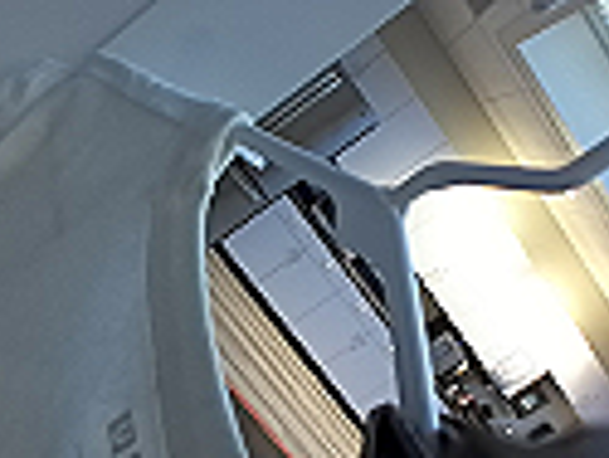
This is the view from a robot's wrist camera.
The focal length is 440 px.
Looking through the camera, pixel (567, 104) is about 2.86 m away.
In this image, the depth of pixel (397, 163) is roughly 3.68 m.
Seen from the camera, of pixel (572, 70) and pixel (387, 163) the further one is pixel (387, 163).
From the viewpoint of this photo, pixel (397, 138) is 3.65 m away.
